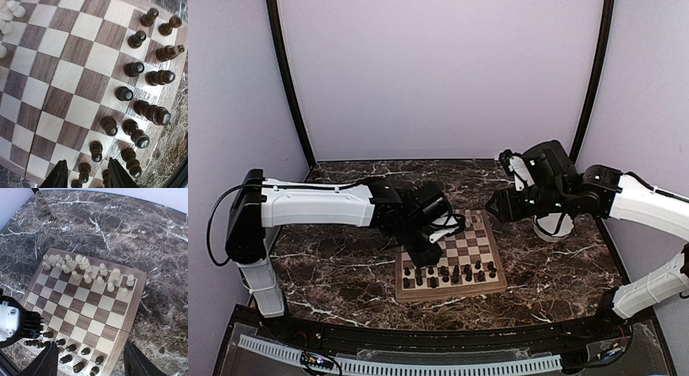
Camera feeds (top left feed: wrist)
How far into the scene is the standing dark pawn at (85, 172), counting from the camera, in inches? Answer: 5.3 in
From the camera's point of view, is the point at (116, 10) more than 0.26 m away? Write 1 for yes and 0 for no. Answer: 0
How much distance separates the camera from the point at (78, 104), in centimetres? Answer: 14.3 cm
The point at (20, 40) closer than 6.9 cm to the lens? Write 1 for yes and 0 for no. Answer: 0
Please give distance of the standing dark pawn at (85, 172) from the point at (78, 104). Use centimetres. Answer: 7.8 cm
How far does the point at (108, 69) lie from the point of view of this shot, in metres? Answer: 0.141 m
